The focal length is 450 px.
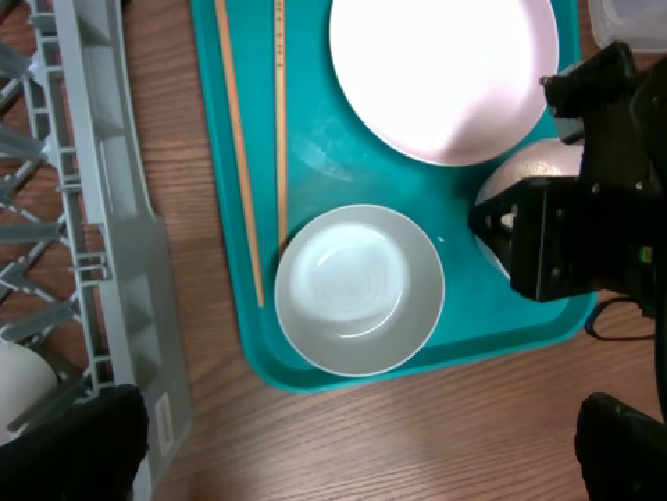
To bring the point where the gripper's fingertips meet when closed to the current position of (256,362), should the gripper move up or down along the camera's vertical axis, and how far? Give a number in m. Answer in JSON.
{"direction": "down", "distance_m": 0.049}

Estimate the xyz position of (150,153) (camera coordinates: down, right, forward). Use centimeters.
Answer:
(-6.9, -13.0, 33.3)

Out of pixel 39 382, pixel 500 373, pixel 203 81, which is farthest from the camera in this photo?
pixel 500 373

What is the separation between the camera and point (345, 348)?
33.9 centimetres

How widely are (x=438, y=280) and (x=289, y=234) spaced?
0.12 meters

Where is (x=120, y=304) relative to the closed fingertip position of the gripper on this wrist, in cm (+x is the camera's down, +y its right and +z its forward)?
(-0.7, -11.4, 14.3)

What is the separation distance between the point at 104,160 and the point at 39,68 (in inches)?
3.93

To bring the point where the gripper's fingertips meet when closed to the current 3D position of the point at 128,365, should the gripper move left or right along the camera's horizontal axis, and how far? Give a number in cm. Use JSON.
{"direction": "left", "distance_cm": 11.1}

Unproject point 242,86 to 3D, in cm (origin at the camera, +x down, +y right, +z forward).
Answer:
(-11.9, -6.6, 33.5)

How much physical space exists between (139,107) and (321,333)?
0.21 meters

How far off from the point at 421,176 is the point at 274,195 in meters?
0.12

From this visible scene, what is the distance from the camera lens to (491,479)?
15.37 inches

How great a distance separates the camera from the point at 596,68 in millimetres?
222

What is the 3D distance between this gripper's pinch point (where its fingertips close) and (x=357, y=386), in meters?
0.28

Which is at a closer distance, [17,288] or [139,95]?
[17,288]

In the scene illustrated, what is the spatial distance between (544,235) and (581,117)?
0.228 ft

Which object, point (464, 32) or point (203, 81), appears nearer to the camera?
point (203, 81)

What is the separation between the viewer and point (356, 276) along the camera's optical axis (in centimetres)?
35.4

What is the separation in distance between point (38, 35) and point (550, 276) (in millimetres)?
346

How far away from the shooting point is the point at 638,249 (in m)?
0.20

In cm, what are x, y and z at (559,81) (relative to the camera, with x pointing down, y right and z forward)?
(-9.4, 12.5, 24.1)

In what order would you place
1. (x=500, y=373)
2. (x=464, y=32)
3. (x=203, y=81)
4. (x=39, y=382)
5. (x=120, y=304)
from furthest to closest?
(x=500, y=373) → (x=464, y=32) → (x=203, y=81) → (x=39, y=382) → (x=120, y=304)

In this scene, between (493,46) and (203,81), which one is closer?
(203,81)

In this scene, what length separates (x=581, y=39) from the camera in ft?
1.23

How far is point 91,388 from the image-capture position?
32.2cm

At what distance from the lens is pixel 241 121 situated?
0.34 m

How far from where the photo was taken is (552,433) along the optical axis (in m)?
0.40
